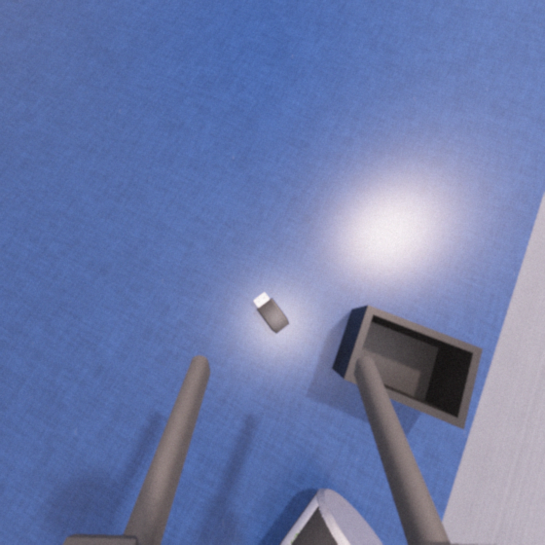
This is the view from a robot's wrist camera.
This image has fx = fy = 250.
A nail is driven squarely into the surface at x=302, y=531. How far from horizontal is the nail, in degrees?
10 degrees.
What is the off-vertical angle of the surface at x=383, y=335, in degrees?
90 degrees.
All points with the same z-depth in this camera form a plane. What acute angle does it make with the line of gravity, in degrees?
78 degrees.
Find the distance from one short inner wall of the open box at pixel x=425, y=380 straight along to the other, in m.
0.082 meters.
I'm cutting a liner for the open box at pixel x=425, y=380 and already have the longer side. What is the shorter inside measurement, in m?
0.051 meters.
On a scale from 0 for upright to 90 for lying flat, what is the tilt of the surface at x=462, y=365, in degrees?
0 degrees.
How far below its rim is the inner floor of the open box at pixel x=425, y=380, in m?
0.047 meters.
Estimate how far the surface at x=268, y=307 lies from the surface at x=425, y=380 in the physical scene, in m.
0.166 meters.
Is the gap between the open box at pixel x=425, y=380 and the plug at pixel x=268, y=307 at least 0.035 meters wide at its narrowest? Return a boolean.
True
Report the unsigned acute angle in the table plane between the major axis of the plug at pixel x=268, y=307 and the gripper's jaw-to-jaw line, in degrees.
53 degrees.
